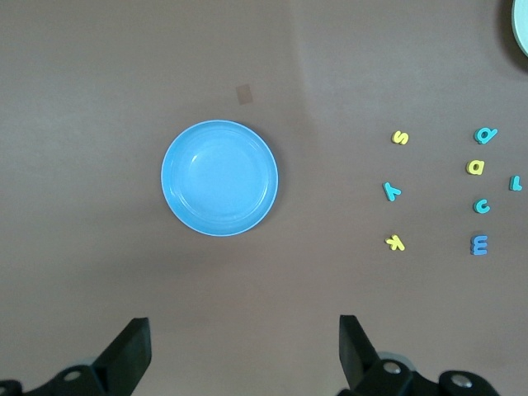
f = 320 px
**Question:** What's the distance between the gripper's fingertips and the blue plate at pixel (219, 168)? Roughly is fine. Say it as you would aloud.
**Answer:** forty-two centimetres

